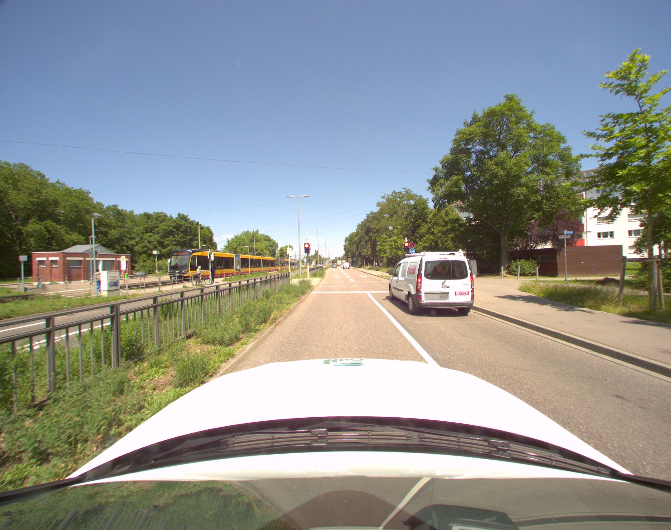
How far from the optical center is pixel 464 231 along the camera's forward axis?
75.1 ft

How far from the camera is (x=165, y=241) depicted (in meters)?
65.6

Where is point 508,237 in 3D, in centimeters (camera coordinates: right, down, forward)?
(1326, -201, 1980)

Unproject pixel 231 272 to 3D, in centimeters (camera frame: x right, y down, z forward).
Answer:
(-1491, 129, 3448)

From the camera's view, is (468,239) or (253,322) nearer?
(253,322)

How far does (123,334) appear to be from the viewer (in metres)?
3.37

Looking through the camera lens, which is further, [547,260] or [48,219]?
[48,219]

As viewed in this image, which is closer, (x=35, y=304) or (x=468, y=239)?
(x=35, y=304)

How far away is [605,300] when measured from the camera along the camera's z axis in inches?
269

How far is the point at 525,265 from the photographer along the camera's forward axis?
19325 mm

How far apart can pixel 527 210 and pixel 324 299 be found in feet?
55.6

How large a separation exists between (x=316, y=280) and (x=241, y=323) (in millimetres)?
16698

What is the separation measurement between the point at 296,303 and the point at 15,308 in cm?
986

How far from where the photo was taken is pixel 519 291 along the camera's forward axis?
1060 cm

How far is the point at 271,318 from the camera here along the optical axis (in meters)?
6.18

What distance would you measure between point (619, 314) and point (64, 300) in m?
19.6

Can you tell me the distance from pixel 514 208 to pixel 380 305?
16.5 metres

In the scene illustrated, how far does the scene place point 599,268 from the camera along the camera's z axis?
734 inches

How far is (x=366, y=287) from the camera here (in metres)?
15.5

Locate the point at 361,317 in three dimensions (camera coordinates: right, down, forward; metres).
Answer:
(0.59, 1.50, 7.10)

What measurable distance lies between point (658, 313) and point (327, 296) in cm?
971

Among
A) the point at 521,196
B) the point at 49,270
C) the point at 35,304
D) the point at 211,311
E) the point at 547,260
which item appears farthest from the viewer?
the point at 49,270

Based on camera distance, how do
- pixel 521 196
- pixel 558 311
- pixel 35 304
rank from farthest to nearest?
pixel 521 196 > pixel 35 304 > pixel 558 311
